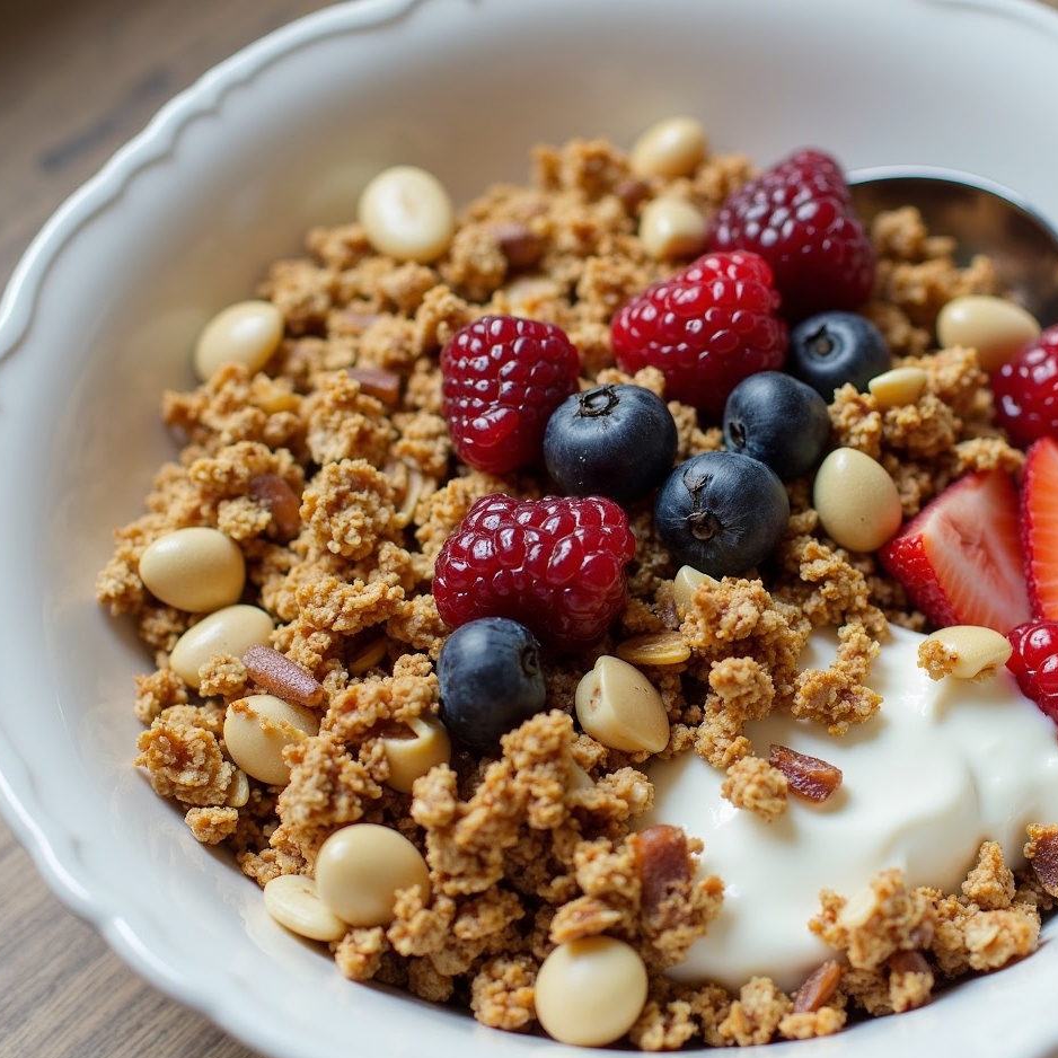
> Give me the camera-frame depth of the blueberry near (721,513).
It's 0.216 m away.
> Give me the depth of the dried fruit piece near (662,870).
It's 0.203 m away.
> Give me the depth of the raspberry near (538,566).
It's 0.209 m away.
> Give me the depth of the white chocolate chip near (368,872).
It's 0.201 m away.
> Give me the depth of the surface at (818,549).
It's 0.223 m away.
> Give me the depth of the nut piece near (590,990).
It's 0.197 m away.
